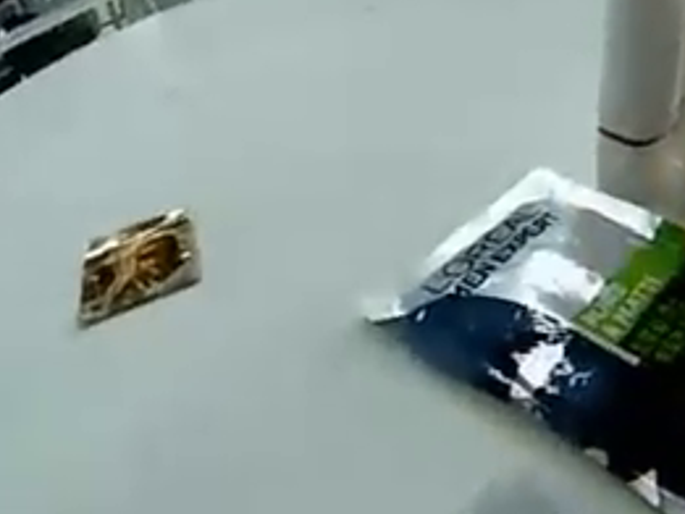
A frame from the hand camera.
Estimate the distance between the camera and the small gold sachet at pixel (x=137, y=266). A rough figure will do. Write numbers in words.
two hundred fifty-six millimetres
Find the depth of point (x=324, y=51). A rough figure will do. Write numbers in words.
four hundred sixty-eight millimetres
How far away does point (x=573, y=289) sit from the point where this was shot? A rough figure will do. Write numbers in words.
one hundred eighty-two millimetres
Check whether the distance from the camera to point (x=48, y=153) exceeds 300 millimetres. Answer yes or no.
yes
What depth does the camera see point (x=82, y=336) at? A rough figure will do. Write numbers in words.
two hundred twenty-six millimetres
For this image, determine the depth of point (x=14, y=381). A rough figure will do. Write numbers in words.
two hundred fifteen millimetres
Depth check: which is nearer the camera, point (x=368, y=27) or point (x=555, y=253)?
point (x=555, y=253)
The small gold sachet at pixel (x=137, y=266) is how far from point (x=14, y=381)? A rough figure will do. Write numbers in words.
eighty-one millimetres
